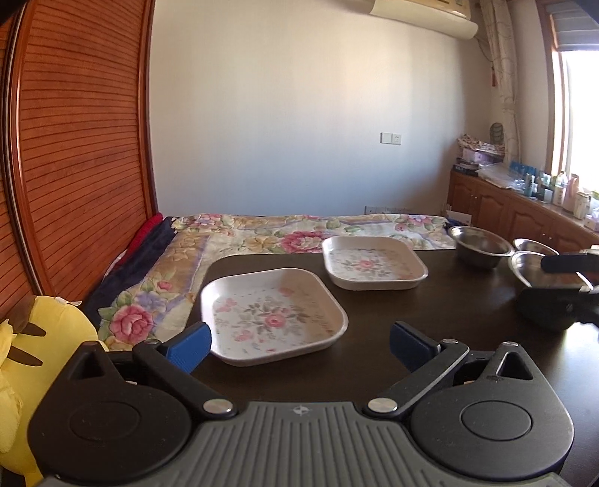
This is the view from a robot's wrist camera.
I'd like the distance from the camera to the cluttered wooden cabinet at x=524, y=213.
127.5 cm
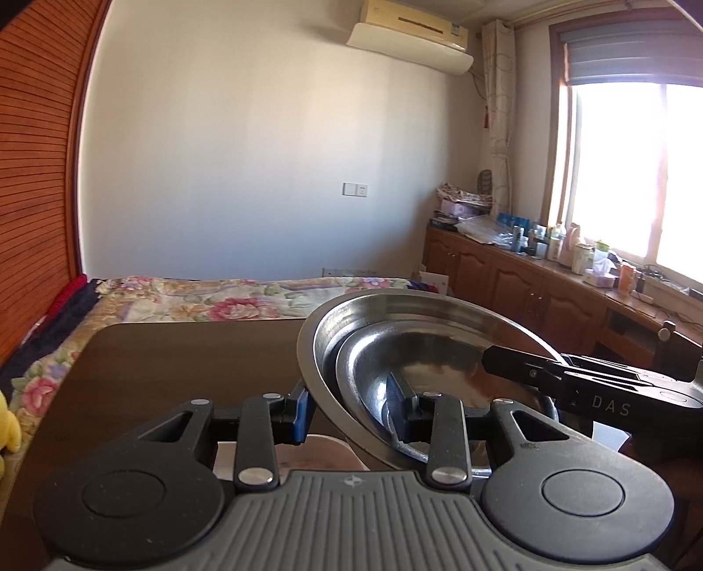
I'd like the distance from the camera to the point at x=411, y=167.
217.8 cm
